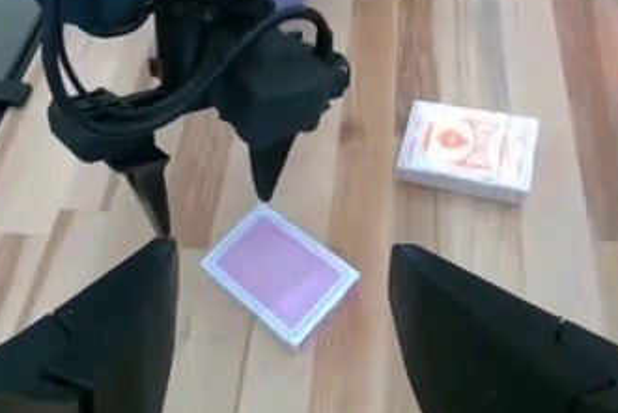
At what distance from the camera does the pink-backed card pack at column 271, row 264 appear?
Depth: 42.1 centimetres.
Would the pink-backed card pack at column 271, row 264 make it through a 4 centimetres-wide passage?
No.
